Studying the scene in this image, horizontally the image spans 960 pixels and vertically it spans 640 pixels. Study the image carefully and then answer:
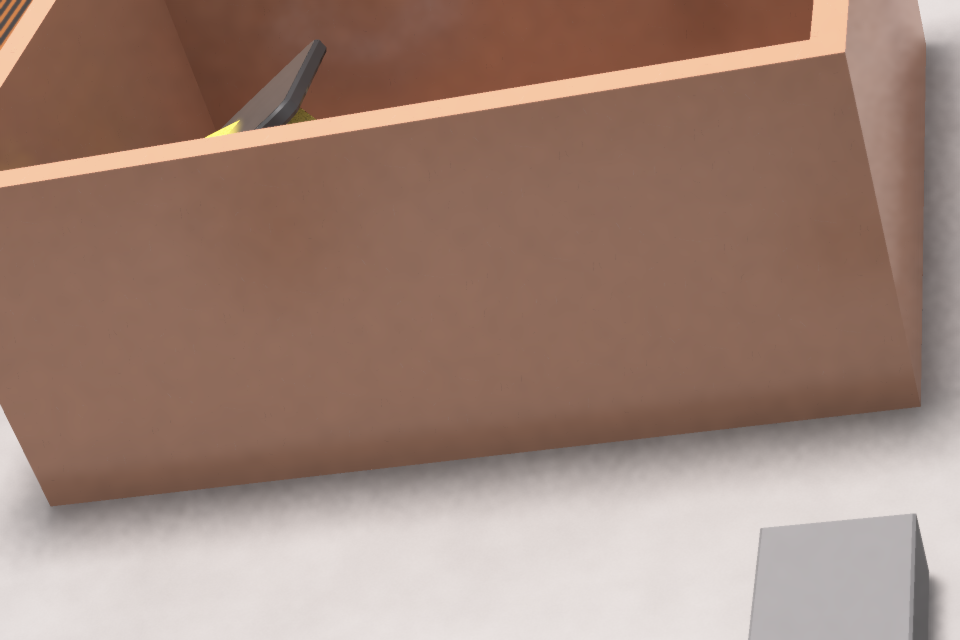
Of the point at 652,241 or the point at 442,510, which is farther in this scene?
the point at 442,510

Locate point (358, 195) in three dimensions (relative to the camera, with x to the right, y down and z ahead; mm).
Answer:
(-49, -50, 929)

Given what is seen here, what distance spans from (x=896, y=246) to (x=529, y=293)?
15.1 cm

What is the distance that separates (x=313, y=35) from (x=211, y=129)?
0.086 meters

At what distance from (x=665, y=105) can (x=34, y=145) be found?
1.086 feet

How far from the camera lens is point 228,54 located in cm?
123.9

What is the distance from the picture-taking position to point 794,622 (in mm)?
817

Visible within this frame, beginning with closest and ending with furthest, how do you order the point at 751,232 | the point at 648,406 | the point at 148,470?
the point at 751,232, the point at 648,406, the point at 148,470

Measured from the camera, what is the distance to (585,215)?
91.7 cm

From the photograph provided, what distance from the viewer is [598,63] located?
1.206 meters

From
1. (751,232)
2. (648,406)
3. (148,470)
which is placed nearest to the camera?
(751,232)

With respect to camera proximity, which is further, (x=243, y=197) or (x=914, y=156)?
(x=914, y=156)

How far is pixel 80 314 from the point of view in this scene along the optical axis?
99.0cm

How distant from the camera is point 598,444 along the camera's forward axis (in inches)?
38.81

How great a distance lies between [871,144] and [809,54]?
57mm

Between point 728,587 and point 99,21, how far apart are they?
459 millimetres

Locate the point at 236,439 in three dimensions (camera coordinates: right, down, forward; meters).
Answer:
(-0.108, 0.053, 1.018)

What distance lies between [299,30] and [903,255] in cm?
40.2

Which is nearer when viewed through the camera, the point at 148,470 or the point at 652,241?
the point at 652,241

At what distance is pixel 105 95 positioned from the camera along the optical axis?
1141 millimetres

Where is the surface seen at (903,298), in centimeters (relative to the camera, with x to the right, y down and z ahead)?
(17.2, -0.9, 93.6)

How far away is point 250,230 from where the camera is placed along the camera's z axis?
3.111ft

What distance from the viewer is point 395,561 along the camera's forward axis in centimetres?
95.9
